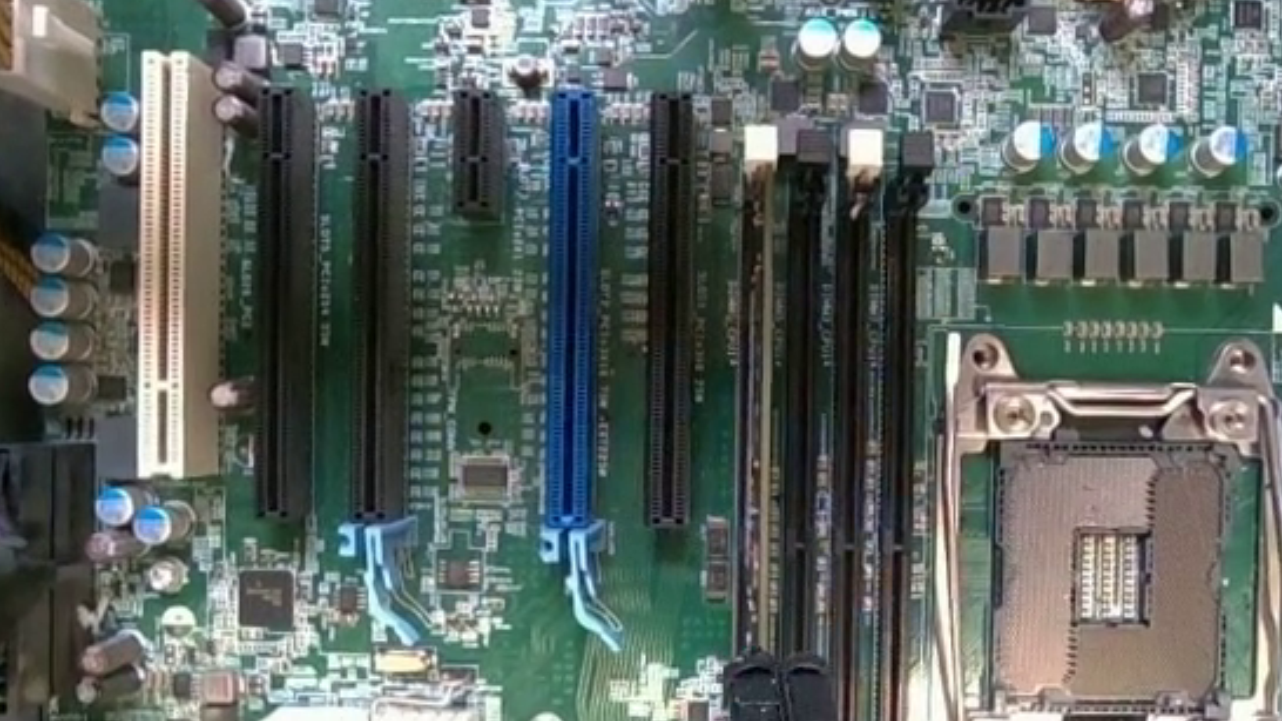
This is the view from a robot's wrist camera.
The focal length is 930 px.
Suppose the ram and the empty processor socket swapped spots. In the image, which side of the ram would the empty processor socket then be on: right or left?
Left
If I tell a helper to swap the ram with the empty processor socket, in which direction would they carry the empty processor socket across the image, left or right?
Left
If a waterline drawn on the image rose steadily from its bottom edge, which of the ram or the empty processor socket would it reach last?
The ram
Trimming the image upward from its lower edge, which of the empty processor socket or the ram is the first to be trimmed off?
The empty processor socket
